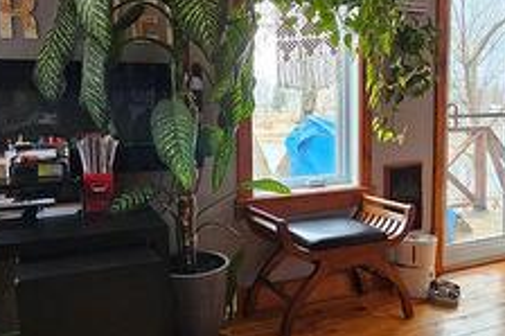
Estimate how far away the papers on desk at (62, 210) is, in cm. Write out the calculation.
Edges: (38, 212), (81, 209)
Actual size ≈ 15.9 cm
Apparent size = √((81 - 38)² + (212 - 209)²) = 43 px
Focal length ≈ 510 px
Distance = focal length · actual size / apparent size = 510 · 15.9 / 43 = 188.6 cm
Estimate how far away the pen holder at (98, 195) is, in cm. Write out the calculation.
Edges: (98, 172), (98, 212)
Actual size ≈ 15.2 cm
Apparent size = 212 - 172 = 40 px
Distance = focal length · actual size / apparent size = 510 · 15.2 / 40 = 193.8 cm
